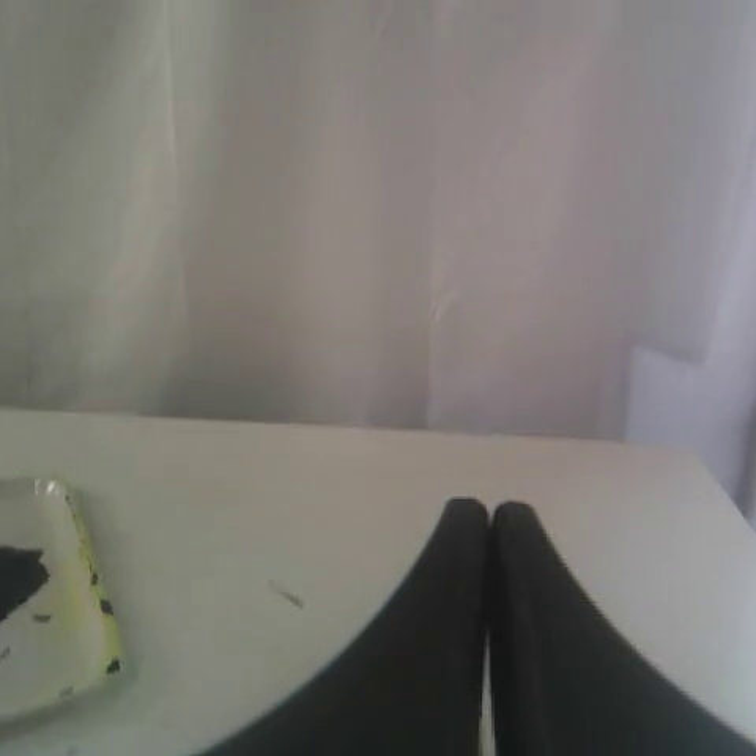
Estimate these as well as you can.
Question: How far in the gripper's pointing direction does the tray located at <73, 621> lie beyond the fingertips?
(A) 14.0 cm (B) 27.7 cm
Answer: (B) 27.7 cm

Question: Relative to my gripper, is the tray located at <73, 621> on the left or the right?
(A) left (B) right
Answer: (A) left

